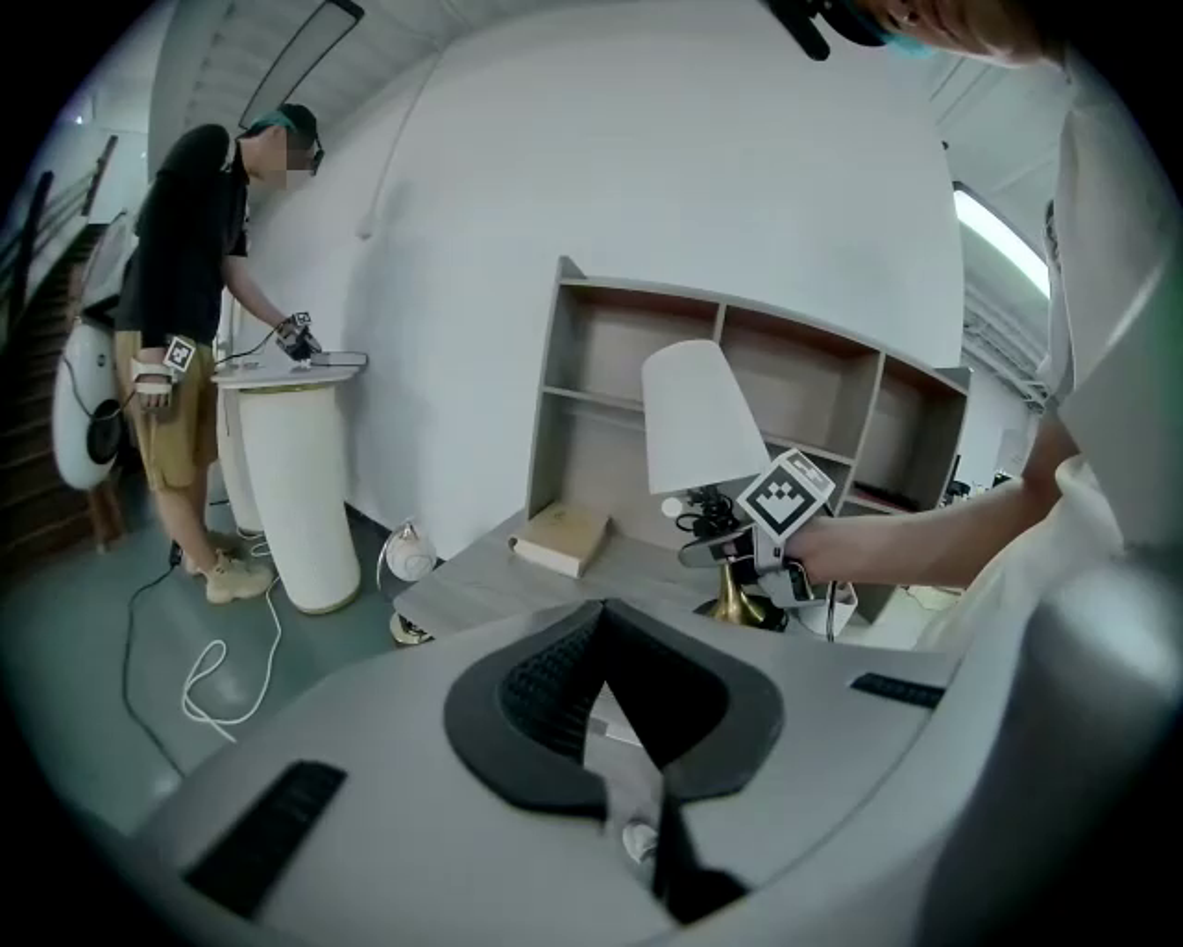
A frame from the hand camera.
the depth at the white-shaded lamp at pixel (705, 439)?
The white-shaded lamp at pixel (705, 439) sits 304 mm from the camera.
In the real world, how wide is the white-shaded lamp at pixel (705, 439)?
From the image, the width of the white-shaded lamp at pixel (705, 439) is estimated at 125 mm.
